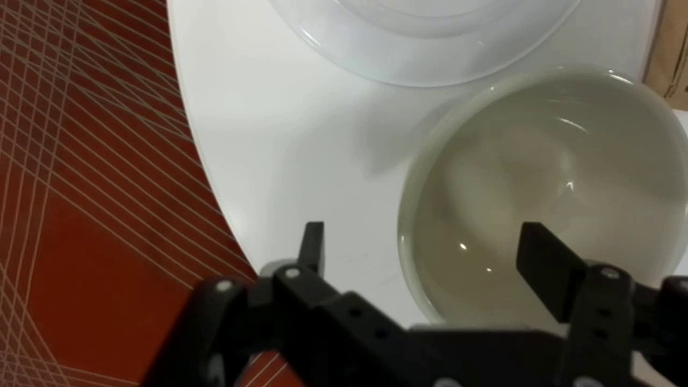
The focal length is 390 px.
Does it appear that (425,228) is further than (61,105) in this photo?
No

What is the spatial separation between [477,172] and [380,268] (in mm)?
81

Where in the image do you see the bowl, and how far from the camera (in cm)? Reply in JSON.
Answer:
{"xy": [543, 160], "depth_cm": 20.4}

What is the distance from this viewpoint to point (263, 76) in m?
0.209

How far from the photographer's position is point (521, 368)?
3.30 inches

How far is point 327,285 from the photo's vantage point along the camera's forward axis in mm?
111

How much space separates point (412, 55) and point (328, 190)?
86 millimetres

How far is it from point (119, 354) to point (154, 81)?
0.373 m

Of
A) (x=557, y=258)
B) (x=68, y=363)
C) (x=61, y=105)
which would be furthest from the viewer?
(x=68, y=363)

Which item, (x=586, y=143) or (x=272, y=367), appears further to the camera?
(x=272, y=367)

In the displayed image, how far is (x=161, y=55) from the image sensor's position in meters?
0.451

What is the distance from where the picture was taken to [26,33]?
431 mm

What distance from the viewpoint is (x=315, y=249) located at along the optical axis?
13.3cm

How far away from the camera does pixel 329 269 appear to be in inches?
9.37

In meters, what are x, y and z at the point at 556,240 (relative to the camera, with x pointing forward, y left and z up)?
(0.141, -0.074, -0.016)

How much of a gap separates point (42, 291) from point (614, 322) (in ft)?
2.074

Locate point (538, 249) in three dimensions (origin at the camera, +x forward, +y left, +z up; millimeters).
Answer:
(146, -70, -20)

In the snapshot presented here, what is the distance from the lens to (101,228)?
1.633ft
